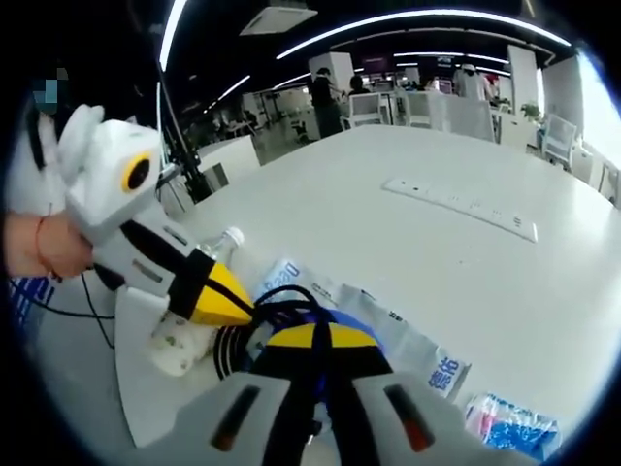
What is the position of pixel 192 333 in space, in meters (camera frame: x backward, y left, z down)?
(-0.140, 0.113, 0.087)

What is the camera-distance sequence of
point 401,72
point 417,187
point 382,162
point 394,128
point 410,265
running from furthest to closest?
point 401,72 > point 394,128 > point 382,162 > point 417,187 > point 410,265

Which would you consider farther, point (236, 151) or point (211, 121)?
point (211, 121)

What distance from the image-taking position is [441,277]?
0.622ft

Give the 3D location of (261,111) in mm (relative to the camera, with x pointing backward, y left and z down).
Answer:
(-4567, 1545, -3356)

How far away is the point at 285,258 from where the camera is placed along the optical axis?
0.710 ft

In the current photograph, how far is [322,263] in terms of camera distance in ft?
0.811

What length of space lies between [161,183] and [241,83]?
550.1cm

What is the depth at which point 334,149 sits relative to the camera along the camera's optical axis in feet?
2.037

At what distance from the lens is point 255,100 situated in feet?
14.277

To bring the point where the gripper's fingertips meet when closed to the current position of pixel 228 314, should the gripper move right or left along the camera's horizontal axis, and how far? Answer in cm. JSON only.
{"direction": "left", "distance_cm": 7.6}

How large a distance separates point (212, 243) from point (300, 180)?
28.0cm

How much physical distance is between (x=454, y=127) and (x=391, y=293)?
123.7 centimetres

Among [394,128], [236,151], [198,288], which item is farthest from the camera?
[236,151]

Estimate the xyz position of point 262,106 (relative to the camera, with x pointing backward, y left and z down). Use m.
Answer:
(-4.502, 1.517, -3.480)

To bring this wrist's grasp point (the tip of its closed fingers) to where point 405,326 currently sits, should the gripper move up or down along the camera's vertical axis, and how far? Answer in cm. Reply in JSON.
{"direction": "down", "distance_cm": 2.2}

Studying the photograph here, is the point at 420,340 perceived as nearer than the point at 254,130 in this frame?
Yes

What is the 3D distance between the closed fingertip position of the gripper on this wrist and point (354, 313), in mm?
53

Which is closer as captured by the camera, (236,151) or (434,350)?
(434,350)

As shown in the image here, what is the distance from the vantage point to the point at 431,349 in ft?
0.415

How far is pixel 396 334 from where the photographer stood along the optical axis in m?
0.148

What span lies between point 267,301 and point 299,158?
53.1 cm

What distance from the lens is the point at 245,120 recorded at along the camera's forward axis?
178.45 inches

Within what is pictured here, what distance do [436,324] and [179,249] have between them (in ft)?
0.750

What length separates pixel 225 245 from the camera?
0.262m

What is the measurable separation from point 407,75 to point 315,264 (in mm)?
3824

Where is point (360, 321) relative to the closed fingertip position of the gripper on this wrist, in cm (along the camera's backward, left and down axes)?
(-3.8, -2.5, 2.0)
